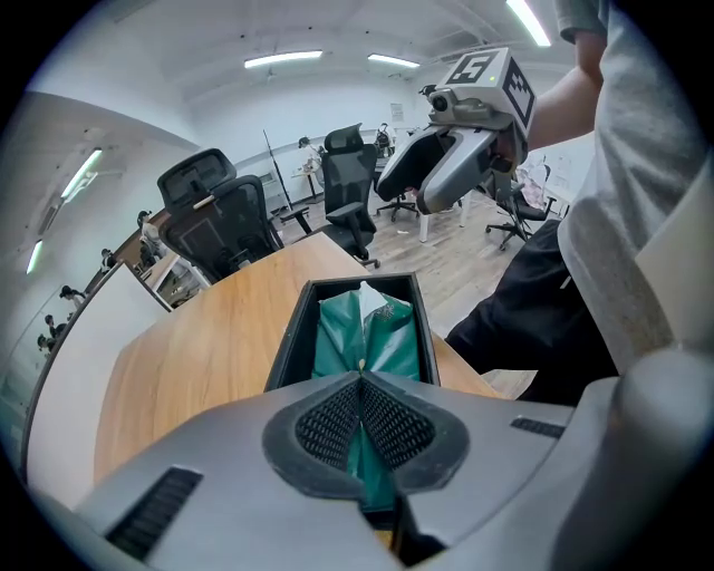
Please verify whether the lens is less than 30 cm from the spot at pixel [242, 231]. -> No
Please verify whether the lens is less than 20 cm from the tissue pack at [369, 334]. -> Yes
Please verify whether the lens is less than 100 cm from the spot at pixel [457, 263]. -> No
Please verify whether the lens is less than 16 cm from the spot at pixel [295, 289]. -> No
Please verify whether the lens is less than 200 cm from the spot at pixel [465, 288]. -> Yes
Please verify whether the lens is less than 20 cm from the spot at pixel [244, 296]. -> No
